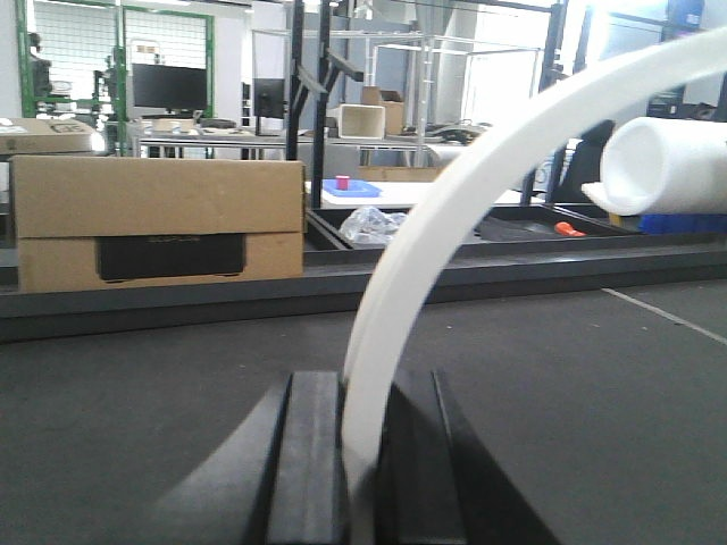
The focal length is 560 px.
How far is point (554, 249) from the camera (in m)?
1.46
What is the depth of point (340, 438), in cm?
9.1
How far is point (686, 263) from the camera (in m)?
1.39
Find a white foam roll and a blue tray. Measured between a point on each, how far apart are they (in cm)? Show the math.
White foam roll: pixel (670, 165), depth ≈ 164.4 cm
Blue tray: pixel (350, 187), depth ≈ 240.8 cm
Offset across the image ≈ 92.9 cm
Depth offset = 240.8 - 164.4 = 76.4 cm
Total distance = sqrt(offset across the image^2 + depth offset^2) = sqrt(92.9^2 + 76.4^2) = 120.3 cm
